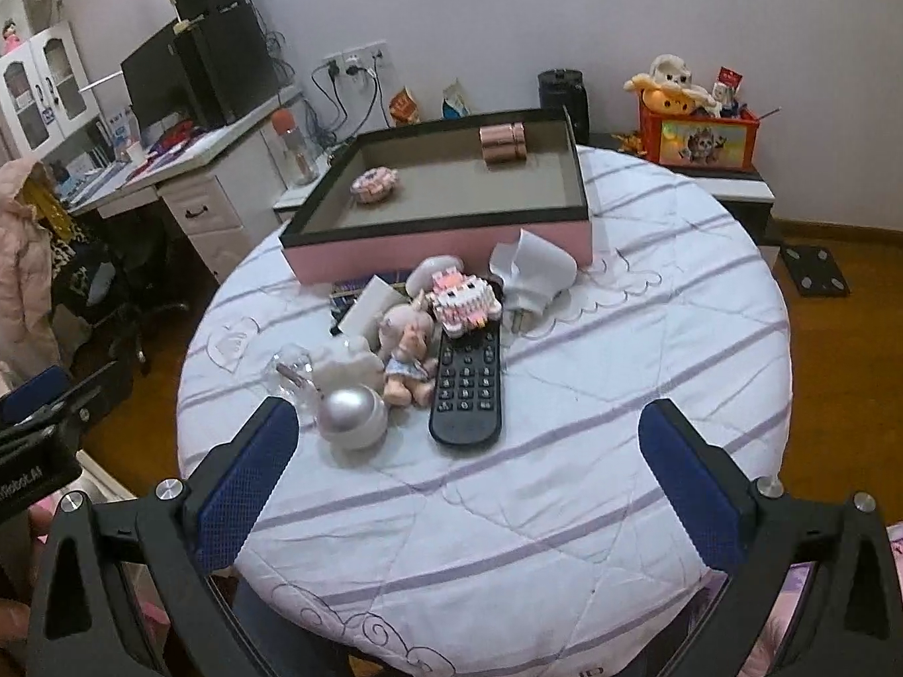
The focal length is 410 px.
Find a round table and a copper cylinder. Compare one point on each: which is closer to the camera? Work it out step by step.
Round table: at (606, 363), depth ≈ 26.0 cm
Copper cylinder: at (504, 143), depth ≈ 45.9 cm
Compare the depths: 26.0 < 45.9
Closer: round table
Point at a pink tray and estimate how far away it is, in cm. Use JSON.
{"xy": [434, 247], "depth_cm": 33.9}
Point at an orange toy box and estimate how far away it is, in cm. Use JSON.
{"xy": [699, 138], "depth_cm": 90.1}
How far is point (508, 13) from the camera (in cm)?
100.0
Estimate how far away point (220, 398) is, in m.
0.300
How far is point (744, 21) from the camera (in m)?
0.804
